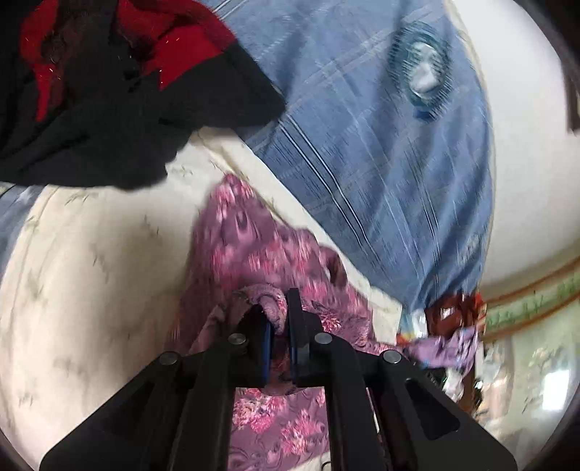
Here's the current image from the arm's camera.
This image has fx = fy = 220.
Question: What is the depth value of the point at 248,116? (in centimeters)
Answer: Maybe 20.0 centimeters.

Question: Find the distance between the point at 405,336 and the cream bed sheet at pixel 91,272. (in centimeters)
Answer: roughly 82.5 centimeters

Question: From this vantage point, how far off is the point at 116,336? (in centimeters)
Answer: 10.6 centimeters, roughly.

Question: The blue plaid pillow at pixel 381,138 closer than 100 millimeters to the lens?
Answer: No

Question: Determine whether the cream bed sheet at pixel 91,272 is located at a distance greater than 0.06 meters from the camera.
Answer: Yes

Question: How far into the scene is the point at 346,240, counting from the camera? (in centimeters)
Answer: 36.9 centimeters, roughly.

